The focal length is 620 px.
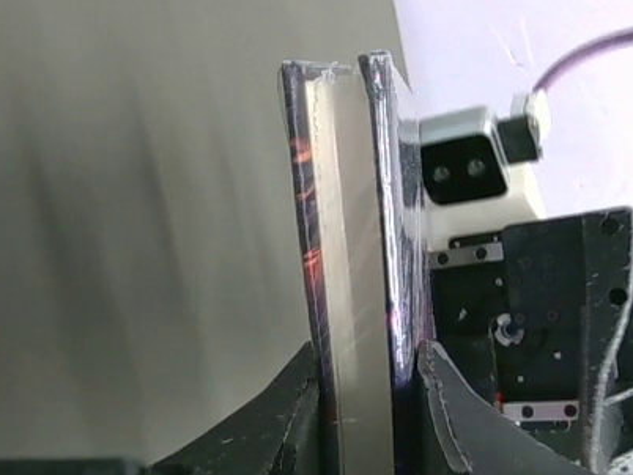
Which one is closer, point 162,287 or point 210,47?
point 162,287

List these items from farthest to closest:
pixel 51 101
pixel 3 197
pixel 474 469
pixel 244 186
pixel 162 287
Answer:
1. pixel 244 186
2. pixel 162 287
3. pixel 51 101
4. pixel 3 197
5. pixel 474 469

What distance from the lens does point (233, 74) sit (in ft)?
1.358

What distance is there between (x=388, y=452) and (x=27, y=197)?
8.20 inches

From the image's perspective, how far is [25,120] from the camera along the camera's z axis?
0.269 metres

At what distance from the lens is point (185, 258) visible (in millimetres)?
340

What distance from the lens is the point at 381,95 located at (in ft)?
0.370

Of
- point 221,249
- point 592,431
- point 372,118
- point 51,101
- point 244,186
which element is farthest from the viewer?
point 244,186

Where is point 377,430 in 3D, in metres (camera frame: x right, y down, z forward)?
(0.011, 0.036, 0.112)

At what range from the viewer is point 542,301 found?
280mm

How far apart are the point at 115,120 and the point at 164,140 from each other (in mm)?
34

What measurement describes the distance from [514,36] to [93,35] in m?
0.617

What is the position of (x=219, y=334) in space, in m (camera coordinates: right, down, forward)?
(-0.055, 0.056, 0.354)

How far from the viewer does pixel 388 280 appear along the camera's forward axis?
112 millimetres

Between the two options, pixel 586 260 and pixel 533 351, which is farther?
pixel 533 351

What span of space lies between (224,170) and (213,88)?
5.1 cm

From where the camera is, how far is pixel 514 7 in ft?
2.567

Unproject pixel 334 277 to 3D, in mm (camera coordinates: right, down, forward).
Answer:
(3, 8, 114)

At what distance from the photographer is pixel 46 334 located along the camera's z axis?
0.846 ft

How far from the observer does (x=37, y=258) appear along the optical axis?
26.1 cm

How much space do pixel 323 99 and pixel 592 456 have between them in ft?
0.511

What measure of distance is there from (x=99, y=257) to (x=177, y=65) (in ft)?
0.433

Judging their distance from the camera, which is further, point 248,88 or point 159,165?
point 248,88
